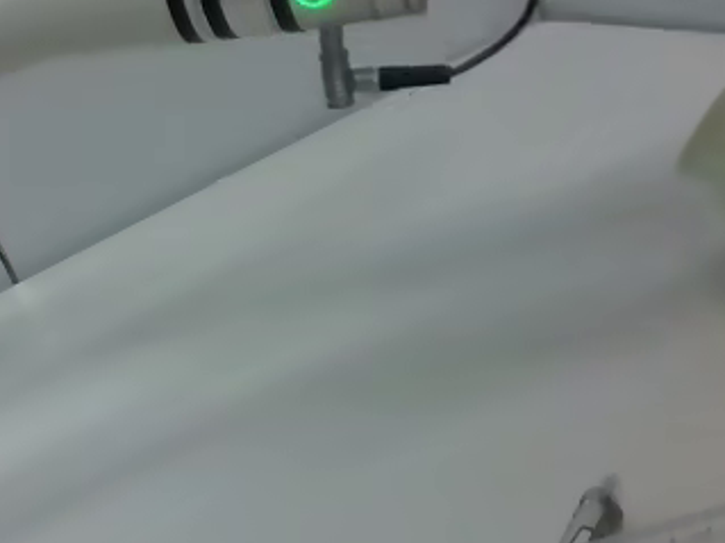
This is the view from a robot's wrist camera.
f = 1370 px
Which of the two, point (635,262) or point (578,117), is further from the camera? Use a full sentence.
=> In terms of distance to the camera, between point (635,262) and point (578,117) the larger belongs to point (578,117).
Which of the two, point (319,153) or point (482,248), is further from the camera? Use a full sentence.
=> In terms of distance to the camera, between point (319,153) and point (482,248) the larger belongs to point (319,153).
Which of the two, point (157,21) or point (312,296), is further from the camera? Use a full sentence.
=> In terms of distance to the camera, between point (157,21) and point (312,296) the larger belongs to point (312,296).
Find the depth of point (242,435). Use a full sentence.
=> Point (242,435) has a depth from the camera of 56.2 cm.
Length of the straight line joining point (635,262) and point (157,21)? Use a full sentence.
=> Measured in 3D, the distance from point (635,262) to point (157,21) is 23.9 cm.
